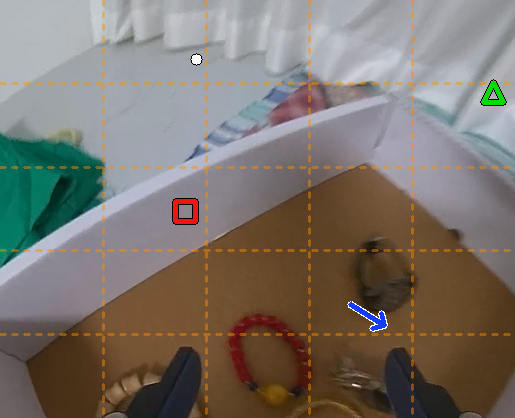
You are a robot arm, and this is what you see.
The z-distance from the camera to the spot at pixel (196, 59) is 0.63 m.
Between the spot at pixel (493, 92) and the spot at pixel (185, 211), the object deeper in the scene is the spot at pixel (493, 92).
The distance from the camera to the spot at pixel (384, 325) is 0.26 m.
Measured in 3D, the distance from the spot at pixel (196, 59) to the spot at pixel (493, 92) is 0.54 m.
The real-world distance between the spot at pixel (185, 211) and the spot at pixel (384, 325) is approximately 0.19 m.
